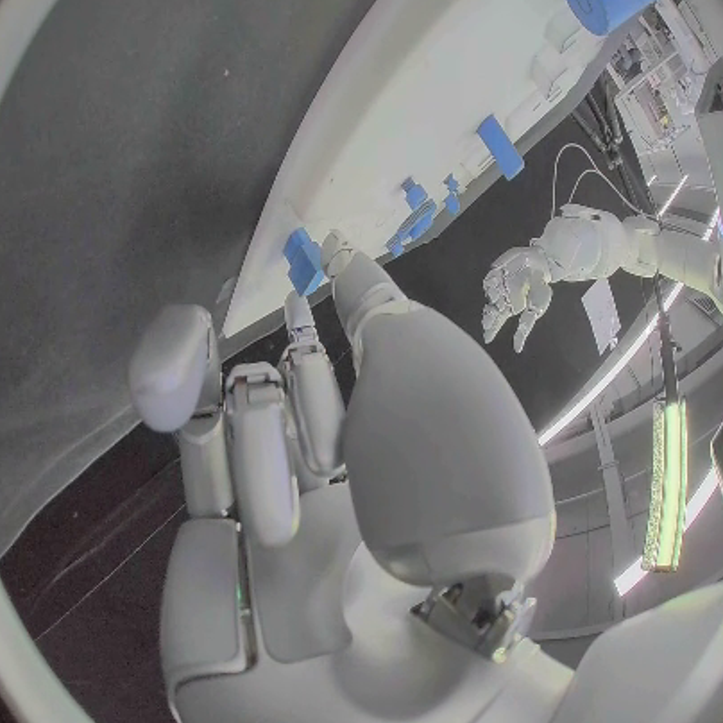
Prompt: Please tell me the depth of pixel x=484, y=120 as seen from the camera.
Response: 11.4cm

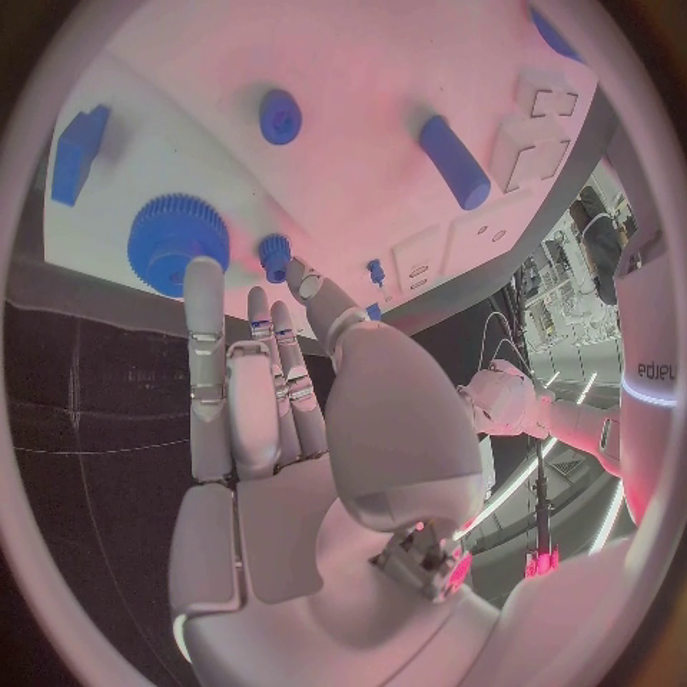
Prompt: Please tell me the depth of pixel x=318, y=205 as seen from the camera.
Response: 9.7cm

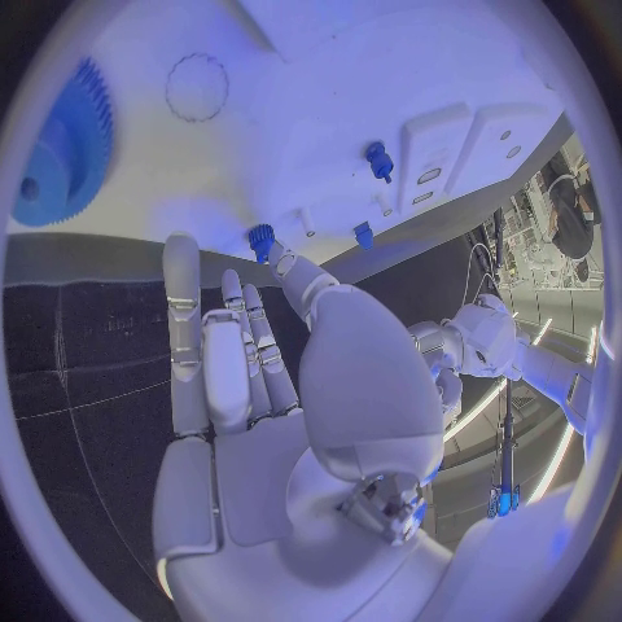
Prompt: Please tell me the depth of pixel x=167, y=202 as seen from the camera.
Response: 7.3cm

